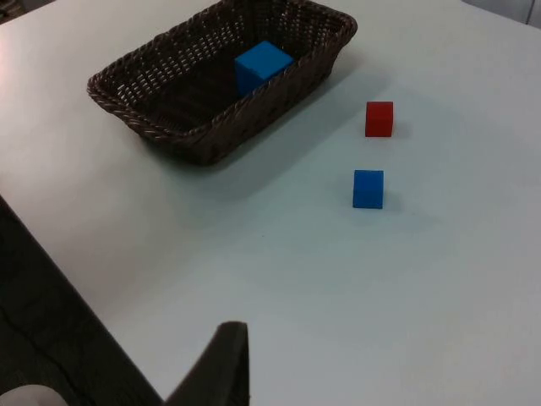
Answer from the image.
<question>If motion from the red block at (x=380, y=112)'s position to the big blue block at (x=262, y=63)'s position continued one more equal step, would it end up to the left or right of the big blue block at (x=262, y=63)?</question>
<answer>left</answer>
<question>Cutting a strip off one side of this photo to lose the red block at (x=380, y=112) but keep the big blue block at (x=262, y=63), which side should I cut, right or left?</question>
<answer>right</answer>
